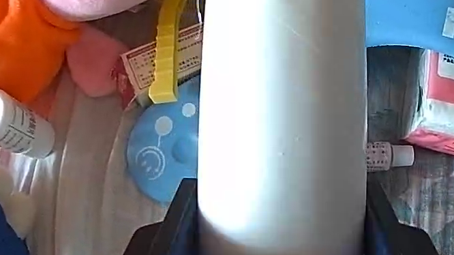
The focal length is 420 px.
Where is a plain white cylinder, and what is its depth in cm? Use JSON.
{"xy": [283, 30], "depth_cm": 9.0}
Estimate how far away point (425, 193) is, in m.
0.22
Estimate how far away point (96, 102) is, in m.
0.23
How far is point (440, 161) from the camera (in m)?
0.23
